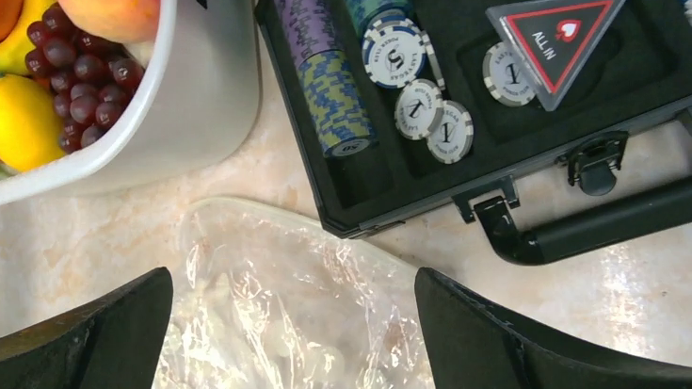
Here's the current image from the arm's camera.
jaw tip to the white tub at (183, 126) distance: 18.8 cm
